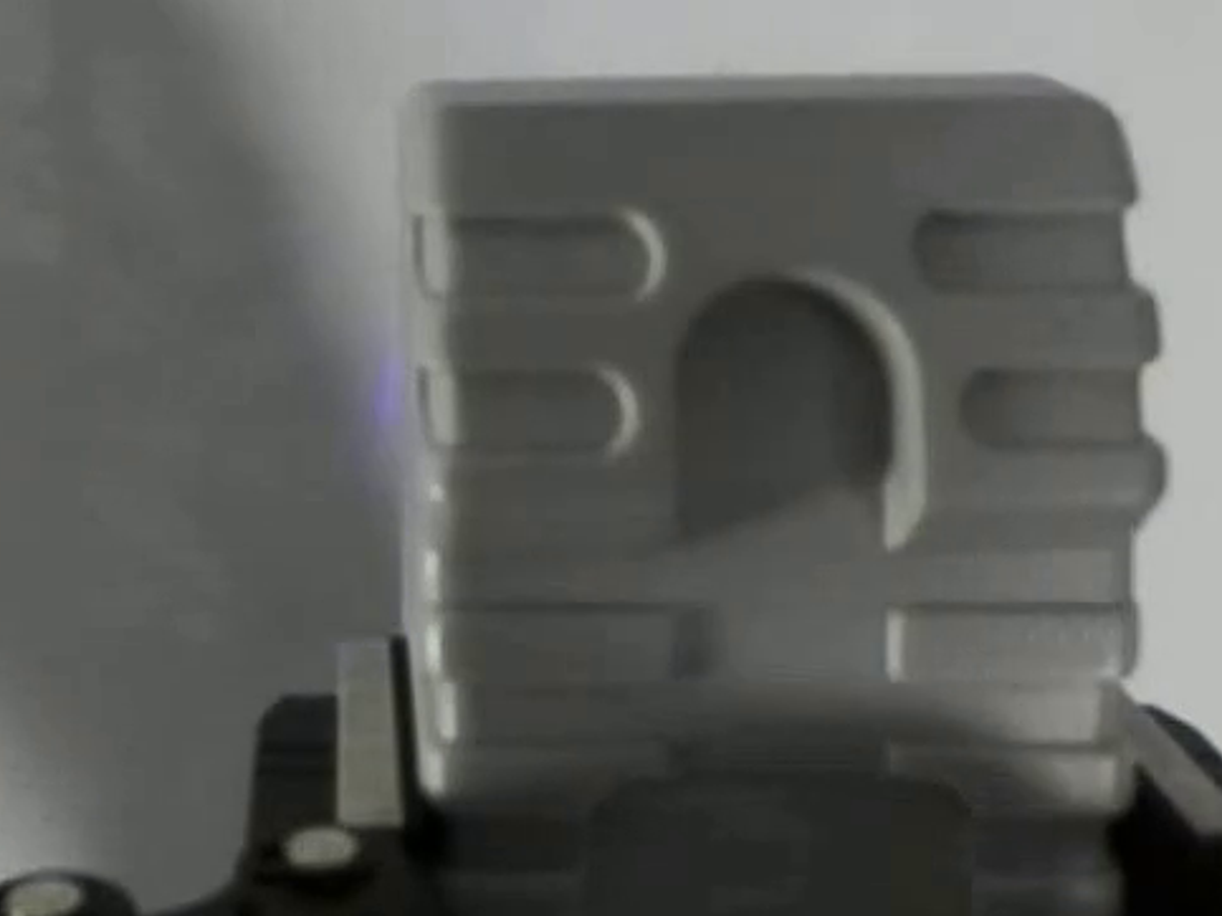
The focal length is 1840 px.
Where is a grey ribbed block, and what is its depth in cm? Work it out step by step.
Pixel: (772, 616)
Edges: (408, 610), (1132, 614)
Span in the image = √((1132 − 408)² + (614 − 610)²) = 724 px
Physical span ≈ 5.3 cm
Depth = focal length × physical span ÷ span in the image = 1840 × 5.3 ÷ 724 = 13.5 cm
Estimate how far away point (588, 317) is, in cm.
13.2
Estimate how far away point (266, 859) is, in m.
0.126
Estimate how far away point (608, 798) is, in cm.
13.4
